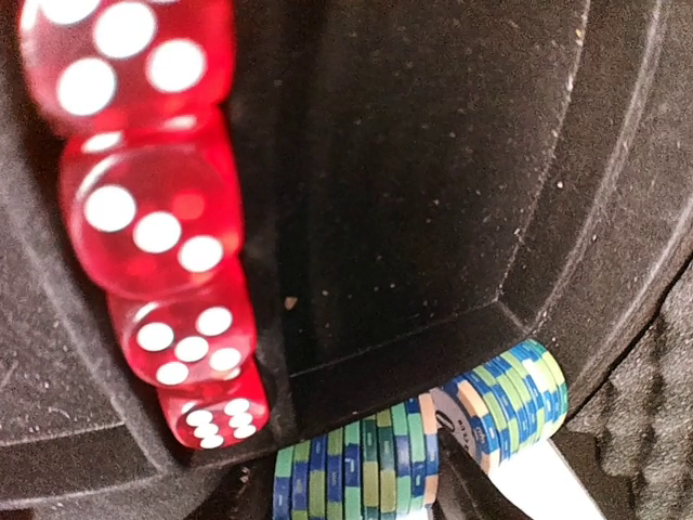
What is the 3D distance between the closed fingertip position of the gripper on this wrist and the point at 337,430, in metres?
0.022

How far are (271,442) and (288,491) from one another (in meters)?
0.012

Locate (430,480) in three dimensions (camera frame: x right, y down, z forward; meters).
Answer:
(0.018, 0.050, 0.071)

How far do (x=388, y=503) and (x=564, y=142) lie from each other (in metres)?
0.090

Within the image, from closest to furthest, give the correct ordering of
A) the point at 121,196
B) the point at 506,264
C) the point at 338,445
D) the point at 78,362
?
the point at 121,196 < the point at 78,362 < the point at 338,445 < the point at 506,264

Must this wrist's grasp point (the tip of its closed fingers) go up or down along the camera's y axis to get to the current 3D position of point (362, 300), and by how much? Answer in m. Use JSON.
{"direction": "up", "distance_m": 0.044}

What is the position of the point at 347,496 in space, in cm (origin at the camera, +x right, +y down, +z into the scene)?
(0.0, 5.1, 6.7)

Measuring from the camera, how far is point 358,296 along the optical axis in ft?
0.242

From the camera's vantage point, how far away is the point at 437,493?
0.062 metres

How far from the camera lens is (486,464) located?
8.0cm

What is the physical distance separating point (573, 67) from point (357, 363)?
8.4cm

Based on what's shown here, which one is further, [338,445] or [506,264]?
[506,264]

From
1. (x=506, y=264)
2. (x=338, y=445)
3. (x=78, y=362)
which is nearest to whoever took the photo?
(x=78, y=362)

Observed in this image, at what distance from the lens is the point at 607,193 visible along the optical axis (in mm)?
69

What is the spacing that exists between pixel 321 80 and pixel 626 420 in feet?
0.459

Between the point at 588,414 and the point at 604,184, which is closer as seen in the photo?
the point at 604,184

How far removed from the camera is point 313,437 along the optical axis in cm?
7.4

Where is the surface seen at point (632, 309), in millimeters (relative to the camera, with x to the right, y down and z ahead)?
(69, 13, 70)

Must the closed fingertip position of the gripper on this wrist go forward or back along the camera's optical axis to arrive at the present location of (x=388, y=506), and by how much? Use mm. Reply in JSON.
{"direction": "back", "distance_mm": 26}

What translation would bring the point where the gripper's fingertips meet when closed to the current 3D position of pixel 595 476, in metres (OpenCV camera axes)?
(0.093, 0.031, 0.009)

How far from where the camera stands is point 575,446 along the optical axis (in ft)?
0.369

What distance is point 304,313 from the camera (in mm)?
70

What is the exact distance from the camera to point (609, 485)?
0.097 meters

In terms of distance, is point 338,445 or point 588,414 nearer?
point 338,445

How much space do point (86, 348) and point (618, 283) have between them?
10.5 centimetres

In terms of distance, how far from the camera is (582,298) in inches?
3.25

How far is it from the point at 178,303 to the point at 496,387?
82 mm
